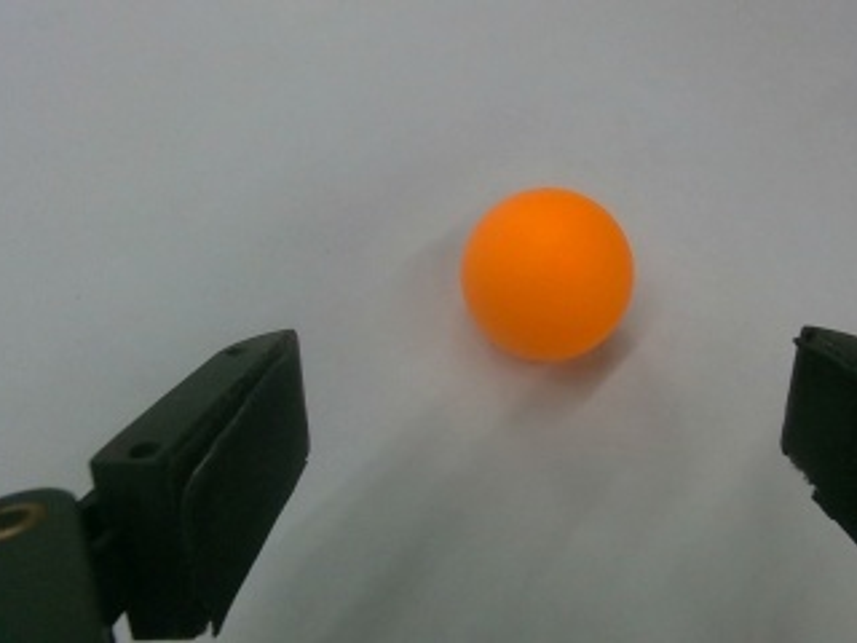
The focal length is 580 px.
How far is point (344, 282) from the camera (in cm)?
15.5
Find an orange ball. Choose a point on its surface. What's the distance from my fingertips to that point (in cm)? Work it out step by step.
Where the fingertips would meet: at (537, 360), depth ≈ 11.4 cm
Orange ball: at (547, 255), depth ≈ 12.0 cm
Forward = object depth − fingertip depth = 12.0 − 11.4 = 0.6 cm
Right of the fingertips ≈ 0.3 cm
Down from the fingertips ≈ -2.1 cm
Total distance = √(forward² + right² + down²) = √(0.6² + 0.3² + (-2.1)²) = 2.2 cm
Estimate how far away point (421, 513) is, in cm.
12.6
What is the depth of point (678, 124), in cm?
19.8
